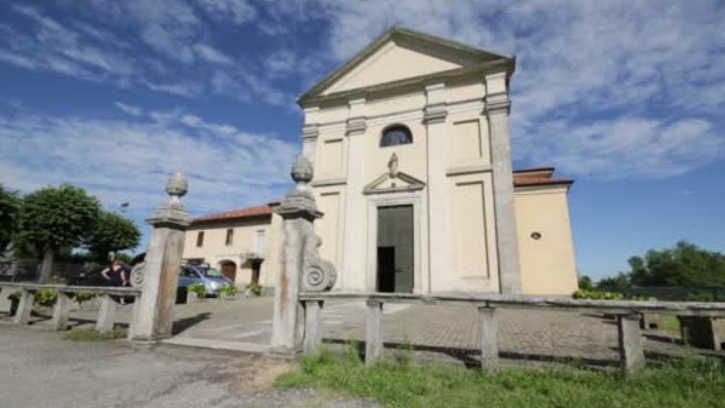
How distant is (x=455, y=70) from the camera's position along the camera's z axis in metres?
13.8

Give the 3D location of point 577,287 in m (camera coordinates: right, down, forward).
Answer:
(9.34, 3.60, 13.19)

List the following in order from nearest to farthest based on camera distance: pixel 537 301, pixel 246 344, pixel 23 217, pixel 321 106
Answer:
pixel 537 301 < pixel 246 344 < pixel 321 106 < pixel 23 217

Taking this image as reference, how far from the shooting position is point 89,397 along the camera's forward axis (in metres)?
3.05

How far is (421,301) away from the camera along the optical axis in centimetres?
398

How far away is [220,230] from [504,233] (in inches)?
806

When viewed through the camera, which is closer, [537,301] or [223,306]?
[537,301]

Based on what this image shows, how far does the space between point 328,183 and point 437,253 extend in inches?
232

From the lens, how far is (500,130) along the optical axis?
12651mm

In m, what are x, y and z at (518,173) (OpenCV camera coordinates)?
(9.36, -1.83, 18.54)

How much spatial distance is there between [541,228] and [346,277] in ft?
29.9

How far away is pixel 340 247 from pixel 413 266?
129 inches

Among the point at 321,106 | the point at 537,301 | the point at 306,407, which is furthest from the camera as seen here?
the point at 321,106

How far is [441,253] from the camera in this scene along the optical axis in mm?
12464

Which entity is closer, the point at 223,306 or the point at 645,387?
the point at 645,387

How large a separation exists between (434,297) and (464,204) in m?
9.56

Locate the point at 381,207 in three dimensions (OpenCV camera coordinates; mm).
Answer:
(919, 153, 14089)

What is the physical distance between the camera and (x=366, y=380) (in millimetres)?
3238

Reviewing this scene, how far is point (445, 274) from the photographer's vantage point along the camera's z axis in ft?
40.2

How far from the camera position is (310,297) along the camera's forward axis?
439cm

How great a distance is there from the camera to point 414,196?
1351 centimetres

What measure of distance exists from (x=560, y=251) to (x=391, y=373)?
516 inches

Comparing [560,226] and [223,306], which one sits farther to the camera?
[560,226]
